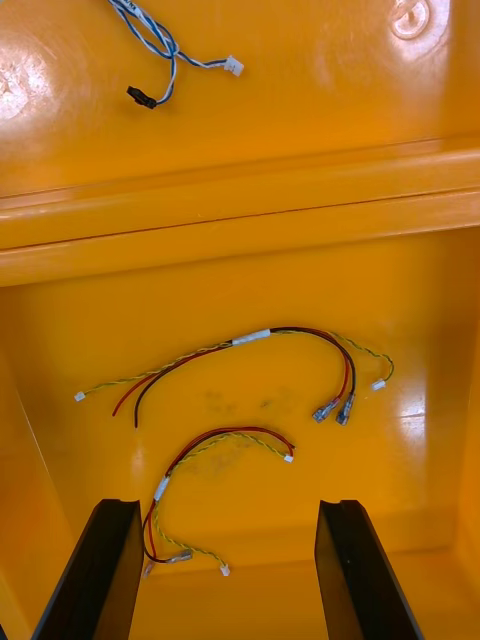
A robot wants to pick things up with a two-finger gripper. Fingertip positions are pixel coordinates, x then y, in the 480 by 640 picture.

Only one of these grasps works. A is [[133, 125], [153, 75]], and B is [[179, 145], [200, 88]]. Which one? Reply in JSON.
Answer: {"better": "A", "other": "misses"}

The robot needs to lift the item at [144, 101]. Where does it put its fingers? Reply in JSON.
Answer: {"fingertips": [[139, 131], [154, 70]]}

